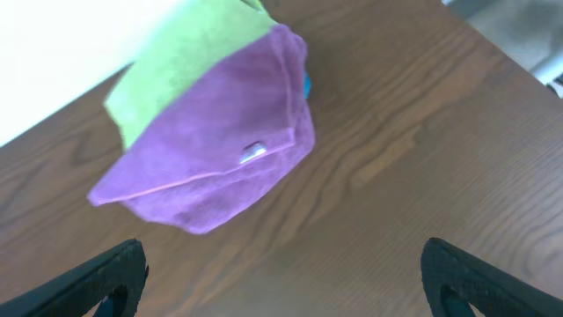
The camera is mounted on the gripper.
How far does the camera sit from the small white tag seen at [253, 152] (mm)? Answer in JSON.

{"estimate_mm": 310}

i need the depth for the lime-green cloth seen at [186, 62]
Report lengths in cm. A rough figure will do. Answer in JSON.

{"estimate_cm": 35}

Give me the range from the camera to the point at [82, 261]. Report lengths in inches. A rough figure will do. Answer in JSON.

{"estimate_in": 14}

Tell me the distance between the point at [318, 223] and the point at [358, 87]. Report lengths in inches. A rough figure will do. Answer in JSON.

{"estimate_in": 7}

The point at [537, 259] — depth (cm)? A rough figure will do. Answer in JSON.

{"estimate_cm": 30}

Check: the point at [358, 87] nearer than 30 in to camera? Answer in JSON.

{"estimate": true}

